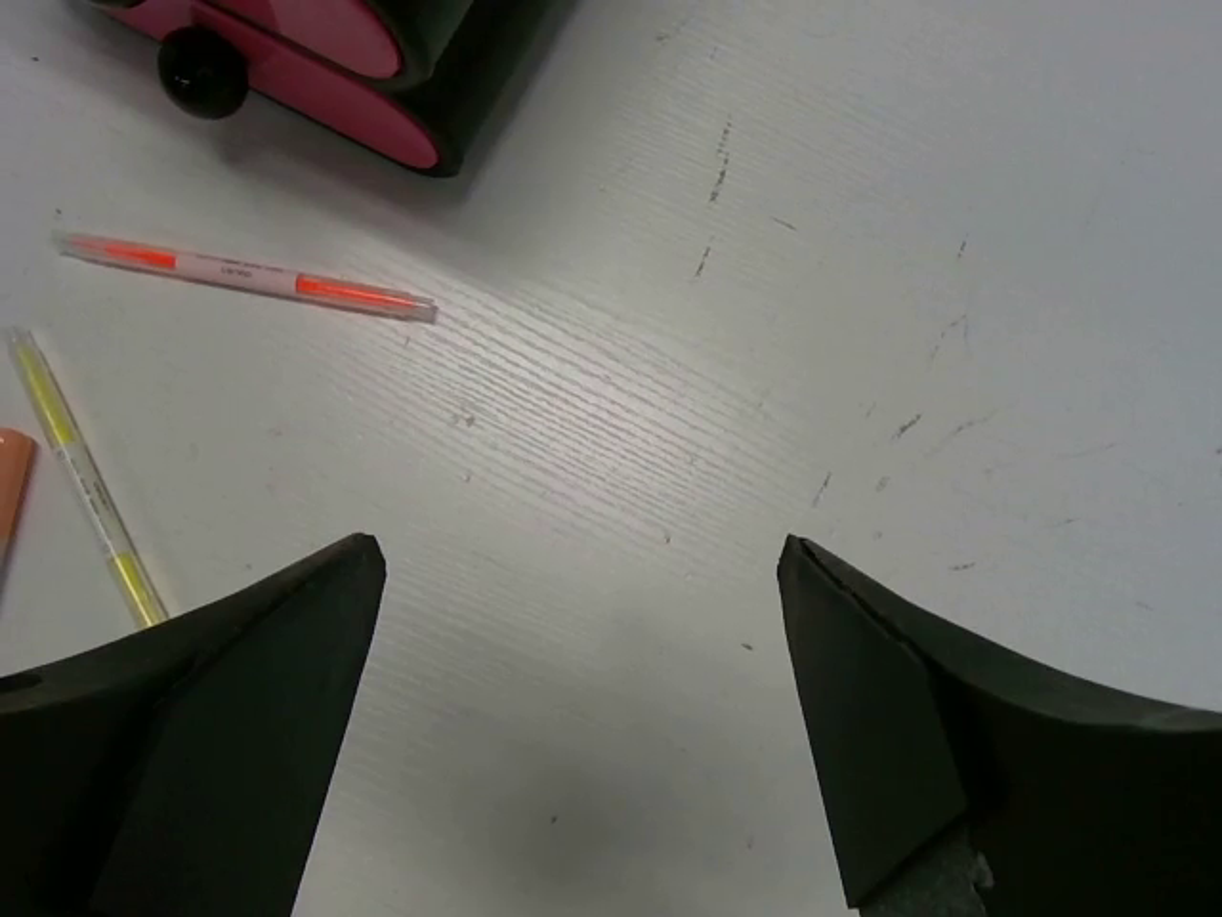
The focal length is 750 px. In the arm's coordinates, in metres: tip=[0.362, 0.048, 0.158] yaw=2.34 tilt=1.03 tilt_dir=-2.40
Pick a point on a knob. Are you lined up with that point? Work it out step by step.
Knob: at (201, 67)
Going straight down, the gripper lands at: (581, 563)
Offset right in the picture ≈ -0.138 m
Offset up in the picture ≈ 0.175 m
Picture right, in the arm's axes = (cos(yaw), sin(yaw)) = (cos(2.34), sin(2.34)) = (-0.696, 0.718)
Picture up, in the arm's axes = (-sin(yaw), cos(yaw)) = (-0.718, -0.696)
Move = offset right × picture right + offset up × picture up = -0.138 × (-0.696, 0.718) + 0.175 × (-0.718, -0.696) = (-0.030, -0.221) m
Target = tip + move = (0.362, 0.048) + (-0.030, -0.221) = (0.332, -0.173) m
Distance to move = √((-0.030)² + (-0.221)²) = 0.223 m
Lined up (within 0.02 m)? 0.223 ≥ 0.02, so no
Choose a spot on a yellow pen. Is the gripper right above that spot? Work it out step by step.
Yellow pen: at (44, 392)
Going straight down, the gripper lands at: (581, 563)
Offset right in the picture ≈ -0.210 m
Offset up in the picture ≈ 0.065 m
Picture right, in the arm's axes = (cos(yaw), sin(yaw)) = (cos(2.34), sin(2.34)) = (-0.696, 0.718)
Picture up, in the arm's axes = (-sin(yaw), cos(yaw)) = (-0.718, -0.696)
Move = offset right × picture right + offset up × picture up = -0.210 × (-0.696, 0.718) + 0.065 × (-0.718, -0.696) = (0.099, -0.196) m
Target = tip + move = (0.362, 0.048) + (0.099, -0.196) = (0.461, -0.148) m
Distance to move = √(0.099² + (-0.196)²) = 0.220 m
Lined up (within 0.02 m)? 0.220 ≥ 0.02, so no
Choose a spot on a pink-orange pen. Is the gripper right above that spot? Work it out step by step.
Pink-orange pen: at (149, 258)
Going straight down, the gripper lands at: (581, 563)
Offset right in the picture ≈ -0.174 m
Offset up in the picture ≈ 0.120 m
Picture right, in the arm's axes = (cos(yaw), sin(yaw)) = (cos(2.34), sin(2.34)) = (-0.696, 0.718)
Picture up, in the arm's axes = (-sin(yaw), cos(yaw)) = (-0.718, -0.696)
Move = offset right × picture right + offset up × picture up = -0.174 × (-0.696, 0.718) + 0.120 × (-0.718, -0.696) = (0.035, -0.208) m
Target = tip + move = (0.362, 0.048) + (0.035, -0.208) = (0.397, -0.160) m
Distance to move = √(0.035² + (-0.208)²) = 0.211 m
Lined up (within 0.02 m)? 0.211 ≥ 0.02, so no
